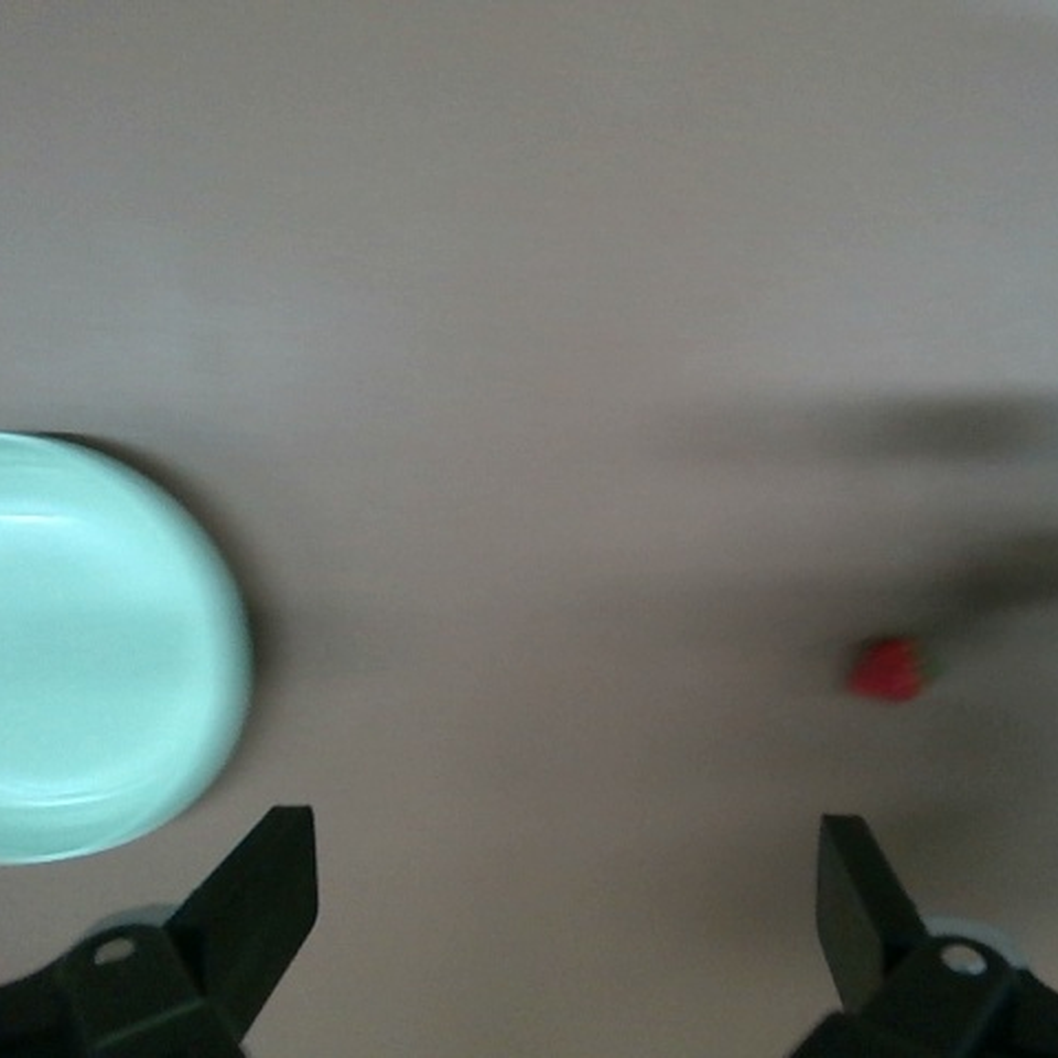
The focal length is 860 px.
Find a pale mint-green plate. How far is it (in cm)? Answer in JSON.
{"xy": [78, 629], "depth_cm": 39.7}
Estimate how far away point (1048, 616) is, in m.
0.433
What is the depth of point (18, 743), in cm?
40.4
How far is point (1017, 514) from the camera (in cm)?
42.2
